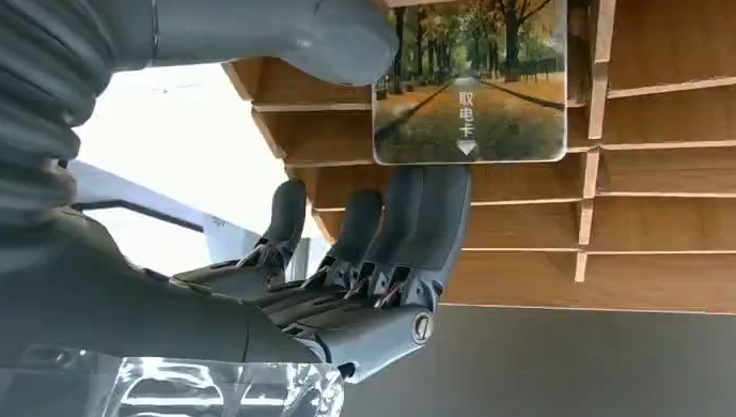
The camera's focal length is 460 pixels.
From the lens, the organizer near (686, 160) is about 143 mm away.
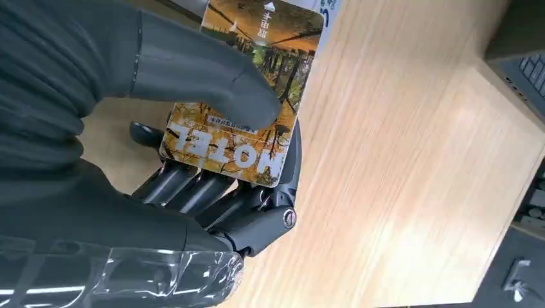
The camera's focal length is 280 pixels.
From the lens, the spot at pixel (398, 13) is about 203 mm away.
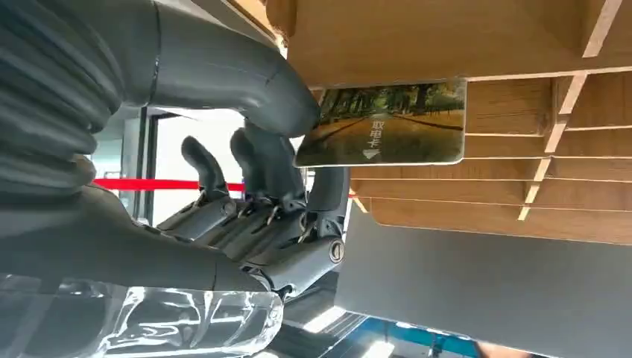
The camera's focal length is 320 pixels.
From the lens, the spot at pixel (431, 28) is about 113 mm away.
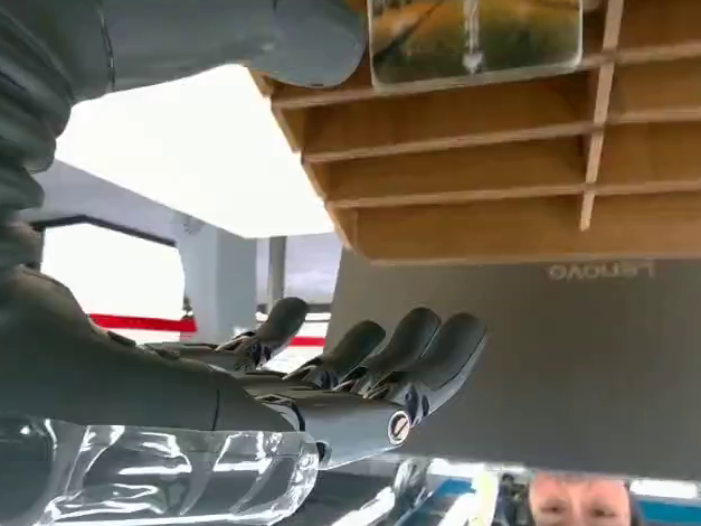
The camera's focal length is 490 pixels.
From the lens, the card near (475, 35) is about 126 mm away.
